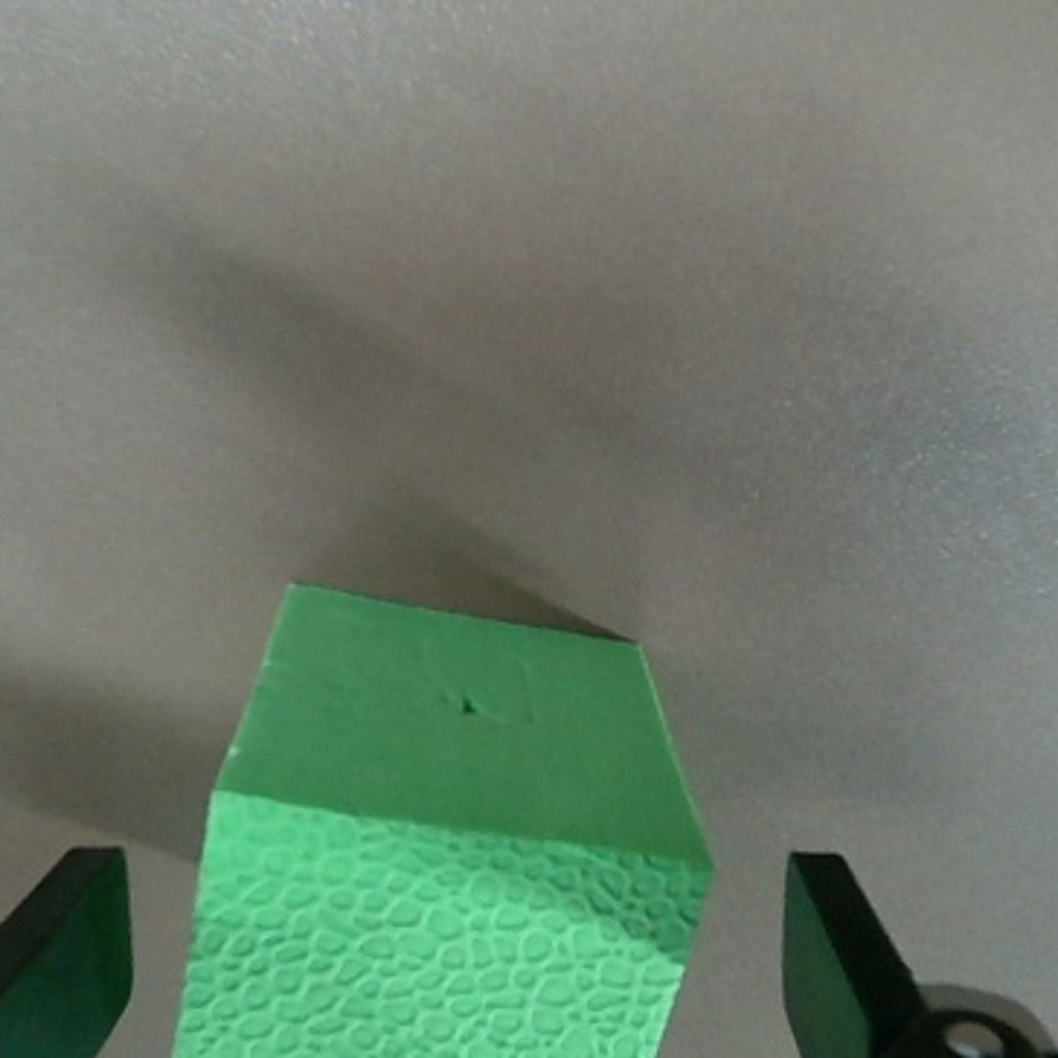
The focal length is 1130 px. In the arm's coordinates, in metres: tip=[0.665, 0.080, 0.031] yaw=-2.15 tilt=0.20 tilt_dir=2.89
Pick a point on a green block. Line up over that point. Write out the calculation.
Green block: pixel (446, 917)
Spot straight below the gripper: (455, 918)
Error right in the picture: about 0.000 m
Error up in the picture: about 0.019 m
Picture right, in the arm's axes = (cos(yaw), sin(yaw)) = (cos(-2.15), sin(-2.15)) = (-0.547, -0.837)
Picture up, in the arm's axes = (-sin(yaw), cos(yaw)) = (0.837, -0.547)
Move = error right * picture right + error up * picture up = 0.000 * (-0.547, -0.837) + 0.019 * (0.837, -0.547) = (0.016, -0.010) m
Goal = tip + move = (0.665, 0.080) + (0.016, -0.010) = (0.681, 0.070) m
Length of the move = sqrt(0.016^2 + (-0.010)^2) = 0.019 m
Lined up to begin with (within 0.02 m)? 0.019 < 0.02, so yes
